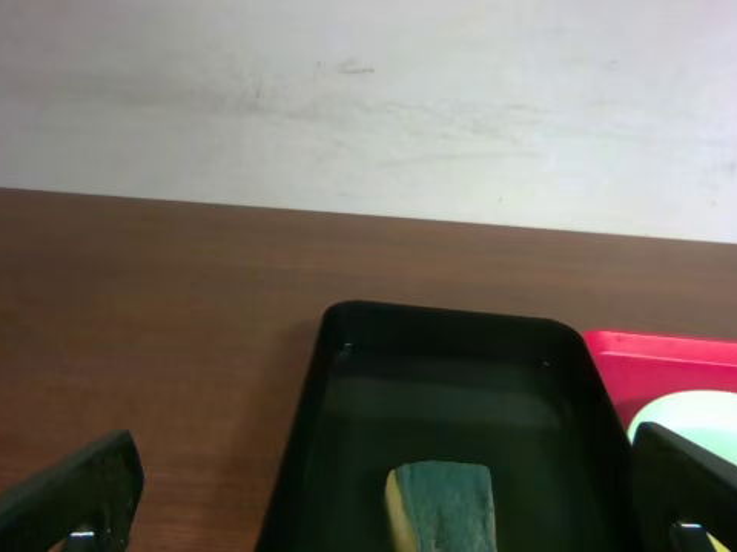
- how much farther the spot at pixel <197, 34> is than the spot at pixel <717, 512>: 47.4 cm
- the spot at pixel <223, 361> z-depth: 37.4 cm
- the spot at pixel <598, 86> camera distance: 54.1 cm
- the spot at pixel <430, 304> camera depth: 45.7 cm
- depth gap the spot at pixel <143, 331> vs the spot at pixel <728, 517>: 33.1 cm
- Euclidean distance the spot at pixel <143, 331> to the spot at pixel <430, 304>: 24.2 cm
